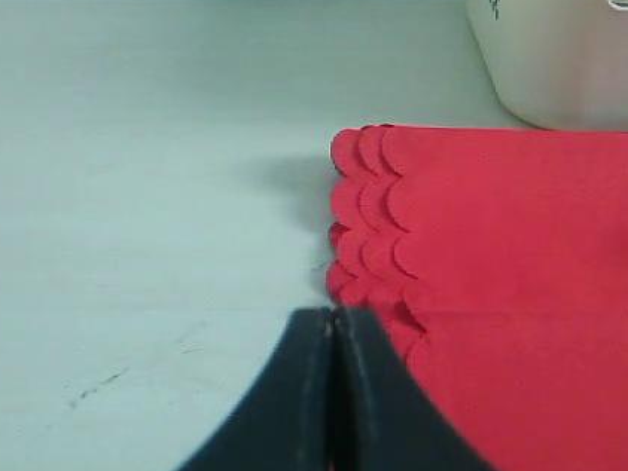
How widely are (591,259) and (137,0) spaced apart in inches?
18.22

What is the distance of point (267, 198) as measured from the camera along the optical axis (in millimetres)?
428

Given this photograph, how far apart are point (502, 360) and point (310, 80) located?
0.918 feet

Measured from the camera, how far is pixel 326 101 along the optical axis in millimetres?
510

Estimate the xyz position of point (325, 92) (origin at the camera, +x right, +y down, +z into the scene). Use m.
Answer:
(0.008, -0.103, 0.519)

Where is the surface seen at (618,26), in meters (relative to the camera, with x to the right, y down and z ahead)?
(0.174, -0.120, 0.409)

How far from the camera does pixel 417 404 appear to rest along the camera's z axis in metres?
0.09

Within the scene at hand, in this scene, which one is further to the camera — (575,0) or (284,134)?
(284,134)

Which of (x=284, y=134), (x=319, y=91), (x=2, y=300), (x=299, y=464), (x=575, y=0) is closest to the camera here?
(x=299, y=464)

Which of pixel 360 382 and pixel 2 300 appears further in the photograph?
pixel 2 300

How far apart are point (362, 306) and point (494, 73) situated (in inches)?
9.04

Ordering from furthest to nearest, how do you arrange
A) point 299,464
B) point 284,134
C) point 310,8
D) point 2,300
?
point 310,8, point 284,134, point 2,300, point 299,464

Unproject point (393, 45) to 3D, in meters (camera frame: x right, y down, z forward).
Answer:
(0.064, -0.152, 0.573)

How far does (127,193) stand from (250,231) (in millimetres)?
83

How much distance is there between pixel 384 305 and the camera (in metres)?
0.35

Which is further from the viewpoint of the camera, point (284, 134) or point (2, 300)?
point (284, 134)

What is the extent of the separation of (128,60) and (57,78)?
0.05 metres

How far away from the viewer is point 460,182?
0.41 metres

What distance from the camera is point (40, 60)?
56.4cm

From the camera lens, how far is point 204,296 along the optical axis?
0.37 metres

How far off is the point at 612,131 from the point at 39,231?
0.35 m

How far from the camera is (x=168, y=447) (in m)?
0.31

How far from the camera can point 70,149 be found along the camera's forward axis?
0.47 m
